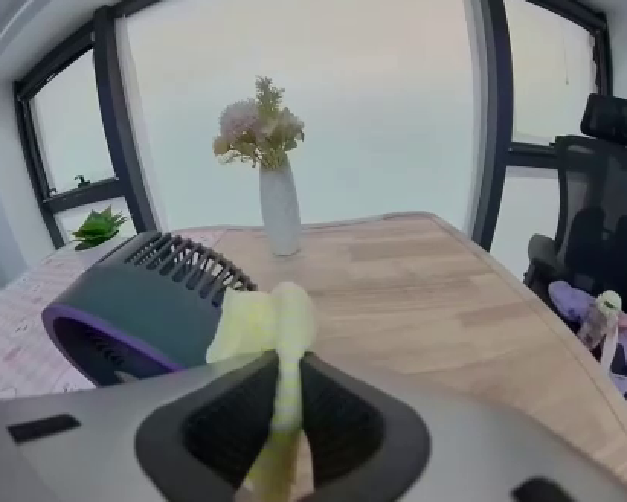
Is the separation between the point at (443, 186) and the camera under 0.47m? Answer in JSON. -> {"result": false}
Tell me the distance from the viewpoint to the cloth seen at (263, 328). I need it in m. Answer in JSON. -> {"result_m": 0.110}
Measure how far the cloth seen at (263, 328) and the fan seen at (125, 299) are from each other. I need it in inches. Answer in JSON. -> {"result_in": 2.9}
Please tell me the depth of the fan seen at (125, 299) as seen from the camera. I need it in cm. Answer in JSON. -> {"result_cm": 9.7}
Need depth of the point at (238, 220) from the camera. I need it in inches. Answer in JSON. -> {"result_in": 42.5}
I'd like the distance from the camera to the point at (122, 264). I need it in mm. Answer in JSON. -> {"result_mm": 109}
